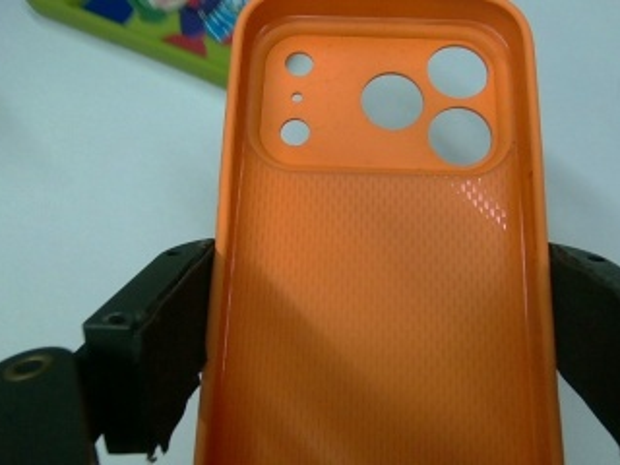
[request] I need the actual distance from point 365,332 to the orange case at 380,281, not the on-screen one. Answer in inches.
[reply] 0.4 inches
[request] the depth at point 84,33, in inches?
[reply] 9.2 inches
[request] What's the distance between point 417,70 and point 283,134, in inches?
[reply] 1.4 inches
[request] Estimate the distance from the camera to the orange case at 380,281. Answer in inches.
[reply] 3.4 inches
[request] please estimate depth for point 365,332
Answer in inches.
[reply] 3.3 inches
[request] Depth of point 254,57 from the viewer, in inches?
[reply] 3.9 inches
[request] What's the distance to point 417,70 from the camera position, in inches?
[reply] 3.9 inches
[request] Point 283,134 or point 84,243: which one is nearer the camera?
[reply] point 283,134
